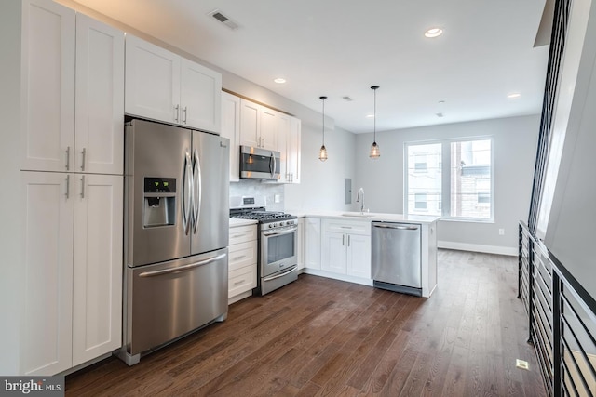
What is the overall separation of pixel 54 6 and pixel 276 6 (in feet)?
4.83

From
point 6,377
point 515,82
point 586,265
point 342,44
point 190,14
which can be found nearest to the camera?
point 6,377

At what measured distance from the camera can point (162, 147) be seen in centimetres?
232

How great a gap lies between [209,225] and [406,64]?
2813 mm

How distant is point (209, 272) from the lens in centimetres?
270

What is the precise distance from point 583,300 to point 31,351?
2654 millimetres

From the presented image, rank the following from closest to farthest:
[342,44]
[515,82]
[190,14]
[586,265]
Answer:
[586,265], [190,14], [342,44], [515,82]

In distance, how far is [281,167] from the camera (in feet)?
14.6

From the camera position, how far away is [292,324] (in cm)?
289

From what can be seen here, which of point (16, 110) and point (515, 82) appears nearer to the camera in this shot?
point (16, 110)

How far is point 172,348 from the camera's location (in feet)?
8.02

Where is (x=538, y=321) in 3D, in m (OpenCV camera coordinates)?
(1.76, 0.90, 2.22)

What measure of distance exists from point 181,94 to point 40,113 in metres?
1.02

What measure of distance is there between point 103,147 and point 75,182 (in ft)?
0.99

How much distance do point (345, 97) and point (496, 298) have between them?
11.1ft

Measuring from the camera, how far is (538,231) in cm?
323

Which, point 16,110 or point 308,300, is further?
point 308,300

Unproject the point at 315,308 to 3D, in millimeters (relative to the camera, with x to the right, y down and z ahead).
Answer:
(186, 1188, 3281)

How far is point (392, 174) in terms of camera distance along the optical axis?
7.27m

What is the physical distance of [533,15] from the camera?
98.8 inches

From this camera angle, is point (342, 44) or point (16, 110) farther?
point (342, 44)

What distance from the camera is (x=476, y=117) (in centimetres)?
595

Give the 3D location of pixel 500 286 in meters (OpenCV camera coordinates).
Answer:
(2.68, 1.17, 4.02)
